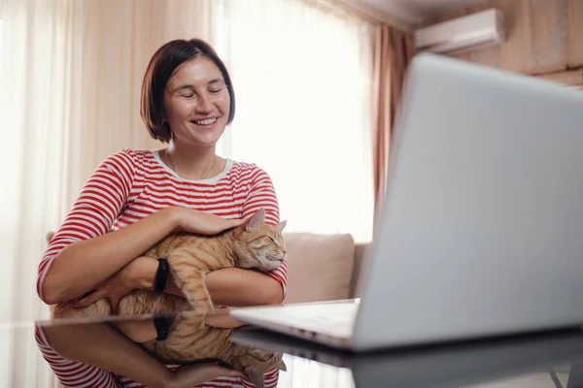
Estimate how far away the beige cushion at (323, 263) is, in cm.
207.4
